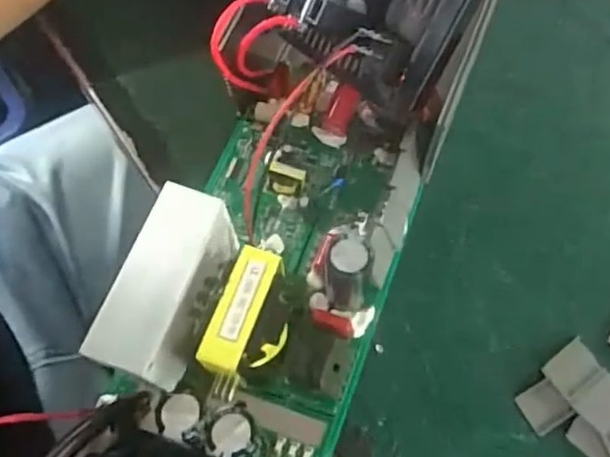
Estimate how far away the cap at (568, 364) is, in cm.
27.1
